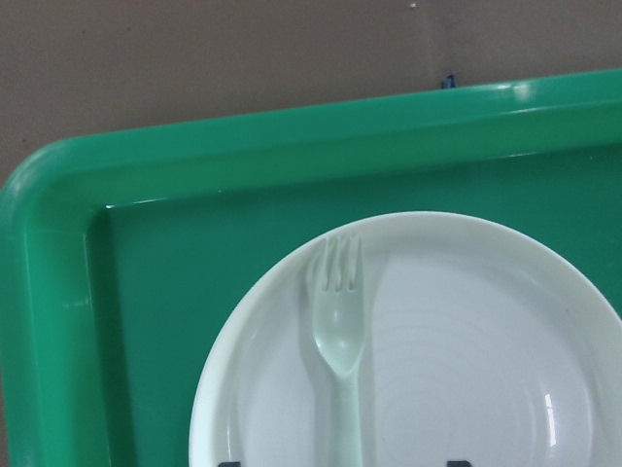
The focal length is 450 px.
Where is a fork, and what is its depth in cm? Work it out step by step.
Pixel: (337, 308)
Edges: (318, 351), (362, 351)
Span in pixels = 362 - 318 = 44 px
Actual span: about 1.8 cm
Depth = focal length * actual span / span in pixels = 450 * 1.8 / 44 = 18.4 cm
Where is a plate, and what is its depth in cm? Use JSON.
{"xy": [491, 369], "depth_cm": 18.7}
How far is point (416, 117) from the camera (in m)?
0.17
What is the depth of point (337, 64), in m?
0.21
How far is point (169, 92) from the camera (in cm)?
20.9
